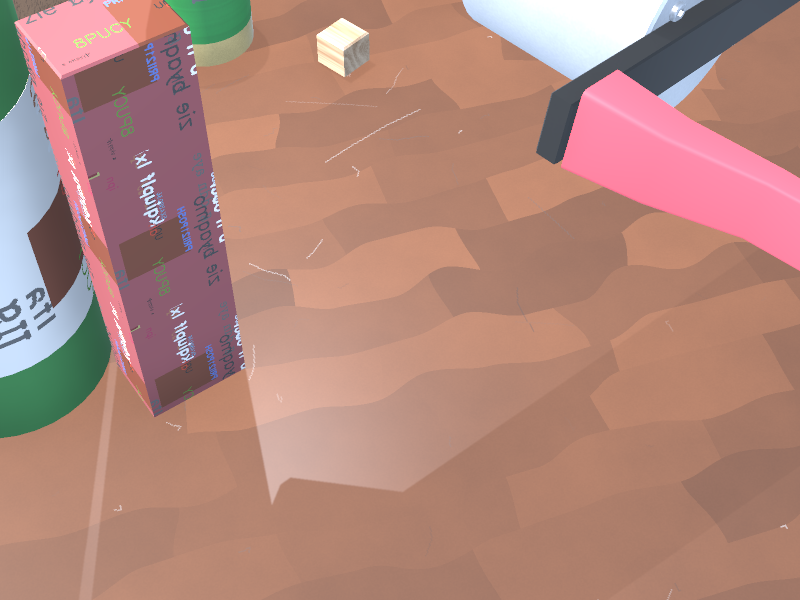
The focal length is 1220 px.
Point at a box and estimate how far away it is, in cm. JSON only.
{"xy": [139, 187], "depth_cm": 42.0}
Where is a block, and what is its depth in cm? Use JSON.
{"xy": [343, 47], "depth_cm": 63.7}
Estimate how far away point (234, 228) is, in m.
0.582
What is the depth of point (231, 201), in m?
0.593
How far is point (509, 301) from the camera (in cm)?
55.3
